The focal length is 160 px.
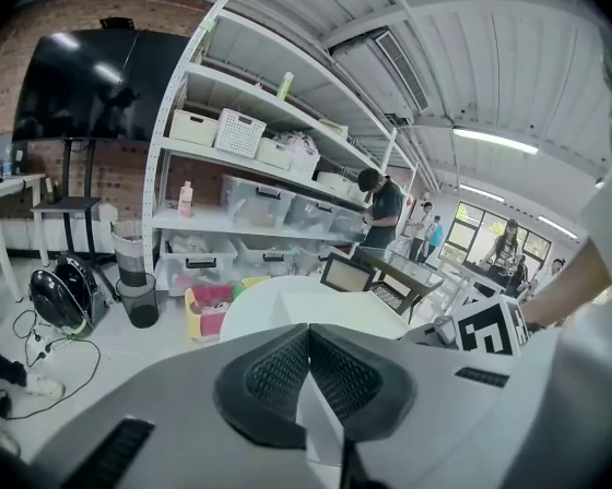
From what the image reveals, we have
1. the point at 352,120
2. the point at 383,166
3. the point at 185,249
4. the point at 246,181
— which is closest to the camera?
the point at 246,181

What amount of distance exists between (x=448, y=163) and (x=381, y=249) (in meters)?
3.734

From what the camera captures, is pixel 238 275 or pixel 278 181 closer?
pixel 238 275

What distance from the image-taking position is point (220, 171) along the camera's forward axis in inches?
52.02

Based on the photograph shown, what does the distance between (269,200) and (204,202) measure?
76.7cm

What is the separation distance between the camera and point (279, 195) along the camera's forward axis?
1.041m

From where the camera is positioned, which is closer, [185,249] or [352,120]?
[185,249]

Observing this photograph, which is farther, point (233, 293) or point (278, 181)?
point (278, 181)

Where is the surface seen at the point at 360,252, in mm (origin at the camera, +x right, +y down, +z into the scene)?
(418, 64, 1236)

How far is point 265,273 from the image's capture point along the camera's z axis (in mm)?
1244

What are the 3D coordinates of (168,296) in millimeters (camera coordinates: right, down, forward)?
(-1024, 386, 993)

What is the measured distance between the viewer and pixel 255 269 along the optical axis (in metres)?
1.177

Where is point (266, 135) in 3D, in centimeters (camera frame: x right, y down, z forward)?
(-38.5, -105.1, 140.2)

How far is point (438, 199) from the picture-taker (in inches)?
178.84

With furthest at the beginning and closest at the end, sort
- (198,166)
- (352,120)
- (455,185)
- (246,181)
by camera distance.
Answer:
(455,185)
(352,120)
(198,166)
(246,181)

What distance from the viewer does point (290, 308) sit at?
0.875ft

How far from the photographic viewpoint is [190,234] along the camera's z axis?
3.617 feet

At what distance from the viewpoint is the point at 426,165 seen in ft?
9.766

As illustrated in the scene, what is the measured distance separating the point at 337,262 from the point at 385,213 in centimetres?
117.4

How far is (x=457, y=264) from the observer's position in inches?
63.52

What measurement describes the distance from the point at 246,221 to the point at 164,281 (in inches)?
25.03

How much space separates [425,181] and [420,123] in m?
2.608

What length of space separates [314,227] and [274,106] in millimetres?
955
